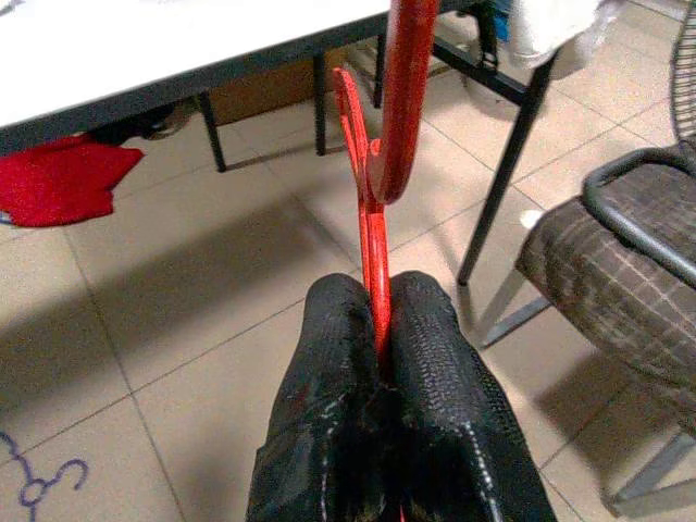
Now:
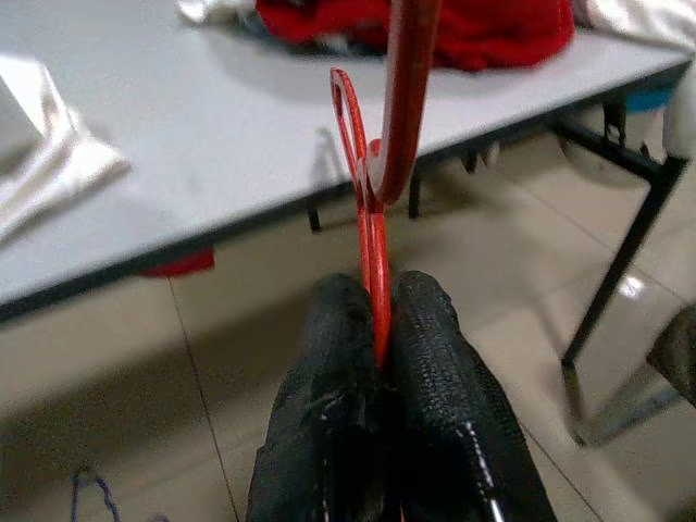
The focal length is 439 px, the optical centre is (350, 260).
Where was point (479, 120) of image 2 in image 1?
[316, 21]
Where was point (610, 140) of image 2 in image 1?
[486, 65]
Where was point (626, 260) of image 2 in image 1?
[505, 181]
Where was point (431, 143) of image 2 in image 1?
[265, 41]
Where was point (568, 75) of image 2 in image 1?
out of view
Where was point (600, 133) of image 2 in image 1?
[477, 58]
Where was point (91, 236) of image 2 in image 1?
out of view
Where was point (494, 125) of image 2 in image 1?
[329, 26]
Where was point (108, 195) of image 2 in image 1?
out of view
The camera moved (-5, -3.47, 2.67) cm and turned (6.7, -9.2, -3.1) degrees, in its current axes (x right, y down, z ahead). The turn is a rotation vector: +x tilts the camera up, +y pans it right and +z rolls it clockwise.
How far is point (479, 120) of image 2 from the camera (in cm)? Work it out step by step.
Same point in image 1: (316, 21)
Lens distortion: small
Without the rotation = (316, 21) rotated by (-6.7, 9.2, 3.1) degrees = (398, 84)
Shift in x = 398 - 479 = -81 px
Pixels from centre = 398 - 350 = 48 px
Depth = (focal length * move right - pixels from centre * move ahead) / shift = (439 * (-5) - 48 * 2.67) / (-81) = (-2195 - 128.16) / (-81) = -2323.16 / (-81) = 28.7 cm
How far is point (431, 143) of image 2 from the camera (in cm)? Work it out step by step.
Same point in image 1: (265, 41)
Lens distortion: small
Without the rotation = (265, 41) rotated by (-6.7, 9.2, 3.1) degrees = (349, 103)
Shift in x = 349 - 431 = -82 px
Pixels from centre = 349 - 350 = -1 px
Depth = (focal length * move right - pixels from centre * move ahead) / shift = (439 * (-5) - (-1) * 2.67) / (-82) = (-2195 - (-2.67)) / (-82) = -2192.33 / (-82) = 26.7 cm
